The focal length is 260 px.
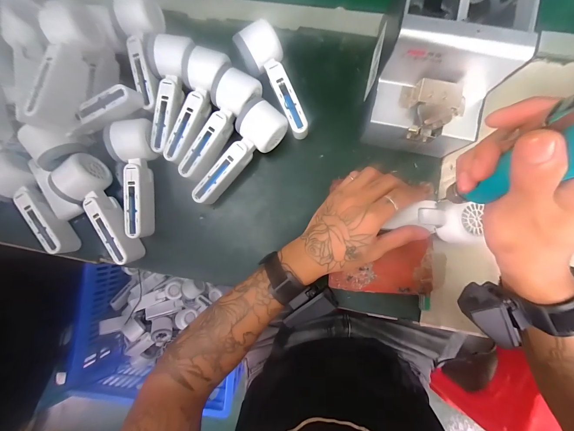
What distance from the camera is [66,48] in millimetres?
320

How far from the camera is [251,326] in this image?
311 millimetres

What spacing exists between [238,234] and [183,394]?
0.210 m

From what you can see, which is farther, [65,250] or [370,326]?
[370,326]

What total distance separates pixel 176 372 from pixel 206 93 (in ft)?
1.161

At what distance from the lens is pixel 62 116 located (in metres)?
0.323

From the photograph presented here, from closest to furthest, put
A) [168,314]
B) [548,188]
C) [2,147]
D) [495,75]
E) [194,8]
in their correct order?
[548,188] → [495,75] → [2,147] → [194,8] → [168,314]

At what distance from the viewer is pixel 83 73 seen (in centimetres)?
35.1

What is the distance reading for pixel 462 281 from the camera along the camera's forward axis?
0.349 meters

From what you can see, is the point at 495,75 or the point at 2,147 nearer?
the point at 495,75

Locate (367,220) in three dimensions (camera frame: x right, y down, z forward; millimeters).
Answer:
(84, 6, 272)

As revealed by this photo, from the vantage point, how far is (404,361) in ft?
1.541

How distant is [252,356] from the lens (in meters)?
0.525

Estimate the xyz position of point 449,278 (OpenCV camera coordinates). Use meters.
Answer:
(0.224, 0.087, 0.358)

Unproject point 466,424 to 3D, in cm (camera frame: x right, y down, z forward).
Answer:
(67.0, 78.1, 97.3)

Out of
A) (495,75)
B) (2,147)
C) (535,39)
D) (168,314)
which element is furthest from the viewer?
(168,314)

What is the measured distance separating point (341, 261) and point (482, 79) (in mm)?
250

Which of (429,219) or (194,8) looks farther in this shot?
(194,8)

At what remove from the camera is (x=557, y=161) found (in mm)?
144

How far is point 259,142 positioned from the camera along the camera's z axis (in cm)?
35.7

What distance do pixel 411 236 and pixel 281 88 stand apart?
25.4 centimetres

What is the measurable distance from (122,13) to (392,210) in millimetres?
443

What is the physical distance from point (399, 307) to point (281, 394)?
214mm
